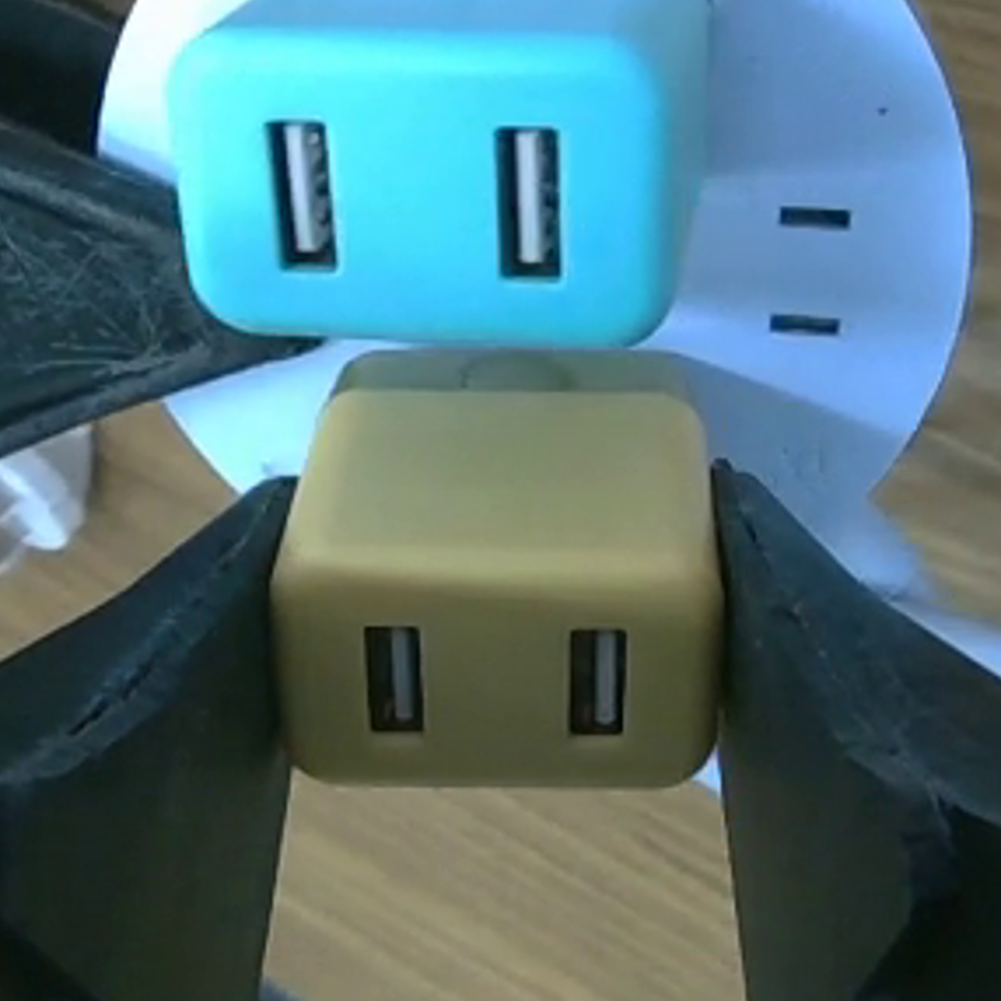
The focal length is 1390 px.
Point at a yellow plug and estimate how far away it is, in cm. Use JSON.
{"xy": [495, 572], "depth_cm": 11.9}
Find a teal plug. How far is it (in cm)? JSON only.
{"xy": [432, 141], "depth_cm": 11.0}
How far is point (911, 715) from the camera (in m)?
0.083
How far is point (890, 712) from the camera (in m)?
0.084
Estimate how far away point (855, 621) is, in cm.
10.1
